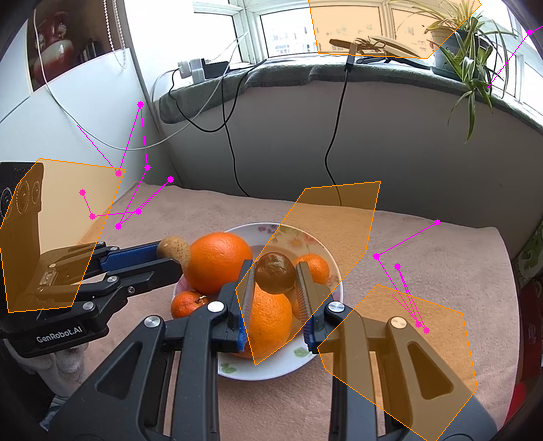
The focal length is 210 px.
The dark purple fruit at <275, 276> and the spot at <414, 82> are 368 millimetres apart.
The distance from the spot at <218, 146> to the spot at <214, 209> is 211 millimetres.
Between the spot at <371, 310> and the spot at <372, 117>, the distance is 308 millimetres.
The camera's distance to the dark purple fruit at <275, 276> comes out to 109 millimetres.
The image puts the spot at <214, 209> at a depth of 347 millimetres.
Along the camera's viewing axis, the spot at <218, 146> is 482 millimetres out.
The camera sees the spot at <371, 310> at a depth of 182 millimetres.
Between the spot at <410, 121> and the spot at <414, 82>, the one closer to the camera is the spot at <414, 82>.
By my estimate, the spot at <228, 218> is 324 millimetres from the camera.
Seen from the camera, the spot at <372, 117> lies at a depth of 310 millimetres.
